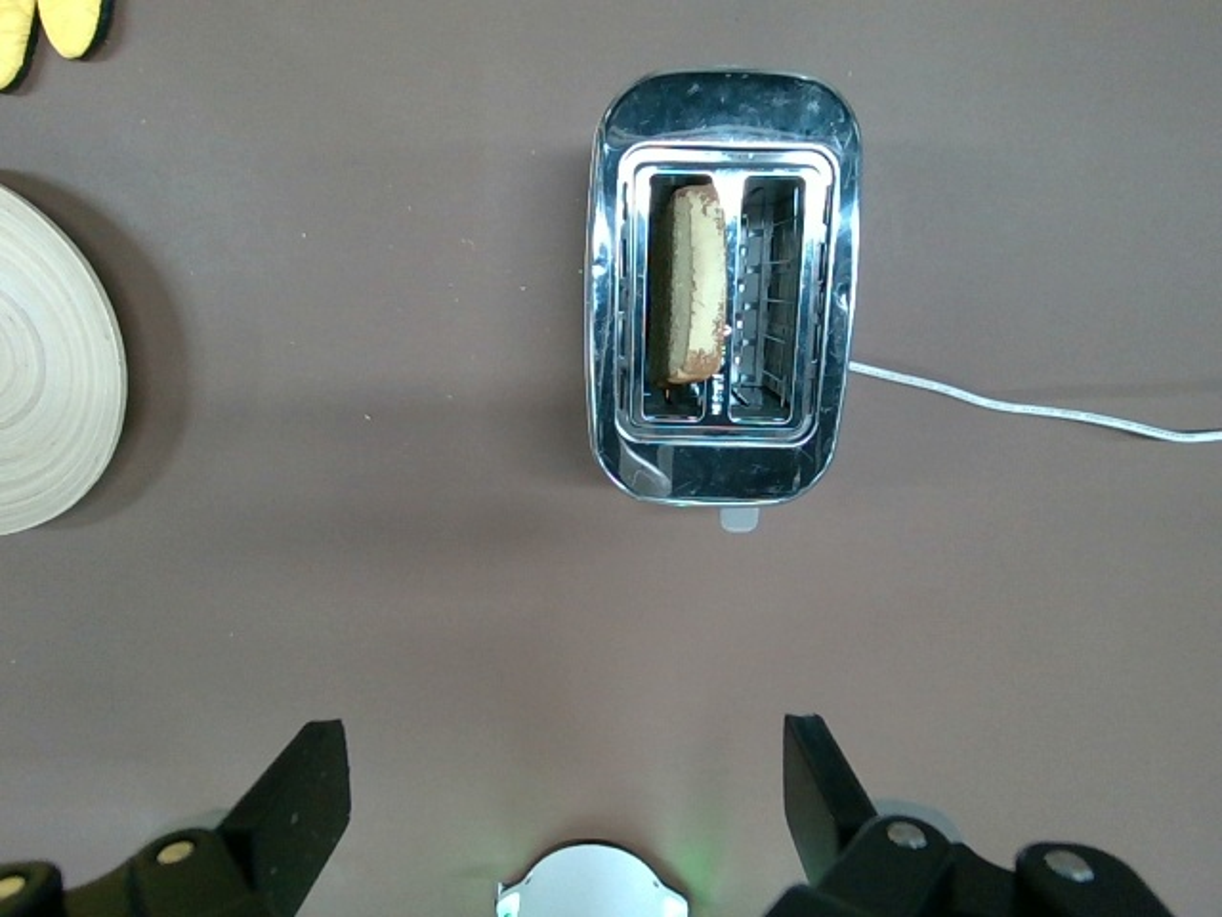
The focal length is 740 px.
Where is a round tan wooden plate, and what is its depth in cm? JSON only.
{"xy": [62, 344], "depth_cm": 58.4}
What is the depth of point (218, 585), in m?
0.660
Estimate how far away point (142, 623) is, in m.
0.670
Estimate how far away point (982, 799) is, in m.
0.693
